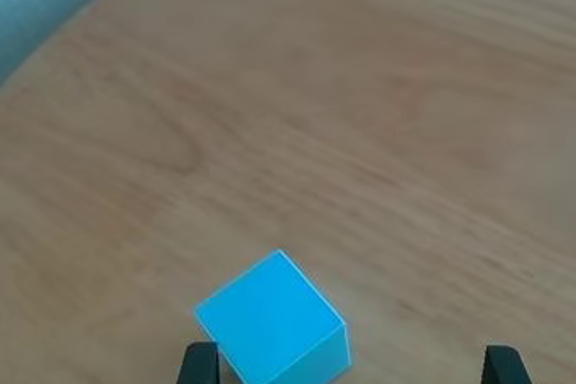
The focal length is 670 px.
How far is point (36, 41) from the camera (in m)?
0.356
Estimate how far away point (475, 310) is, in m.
0.204
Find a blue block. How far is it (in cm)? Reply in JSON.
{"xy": [281, 337], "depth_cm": 17.3}
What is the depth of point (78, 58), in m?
0.295
